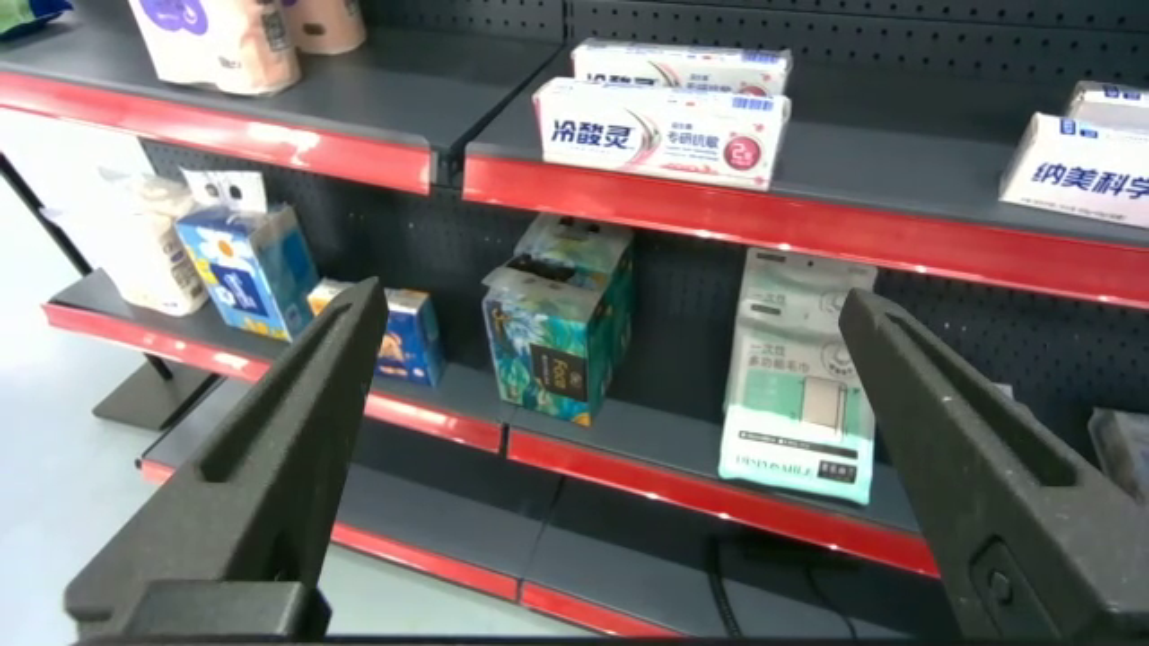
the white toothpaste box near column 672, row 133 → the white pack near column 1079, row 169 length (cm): 28.5
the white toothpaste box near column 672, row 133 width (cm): 6.4
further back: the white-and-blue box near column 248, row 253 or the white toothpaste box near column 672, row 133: white-and-blue box
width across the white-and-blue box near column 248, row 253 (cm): 15.3
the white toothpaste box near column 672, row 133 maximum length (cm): 19.0
